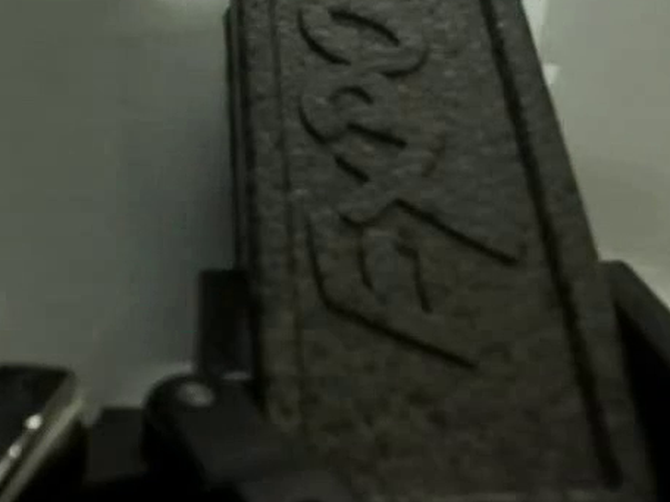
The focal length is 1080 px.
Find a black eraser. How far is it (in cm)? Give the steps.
Pixel: (387, 94)
Edges: (245, 269), (576, 189)
Apparent size = √((576 - 245)² + (269 - 189)²) = 341 px
True size ≈ 4.9 cm
Distance = focal length × true size / apparent size = 1080 × 4.9 / 341 = 15.5 cm
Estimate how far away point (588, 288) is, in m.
0.143
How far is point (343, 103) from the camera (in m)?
0.165
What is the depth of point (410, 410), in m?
0.136
